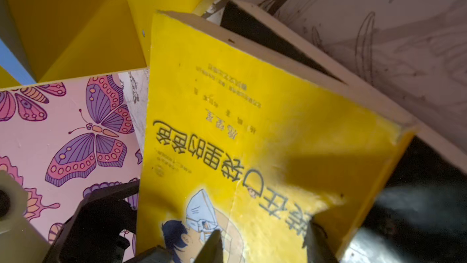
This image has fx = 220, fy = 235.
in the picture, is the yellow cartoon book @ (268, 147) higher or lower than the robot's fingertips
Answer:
The yellow cartoon book @ (268, 147) is higher in the picture.
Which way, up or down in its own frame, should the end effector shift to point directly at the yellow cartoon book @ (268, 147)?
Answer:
Shift up.
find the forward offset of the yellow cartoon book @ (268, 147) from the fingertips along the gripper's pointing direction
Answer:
Still 0.9 inches.
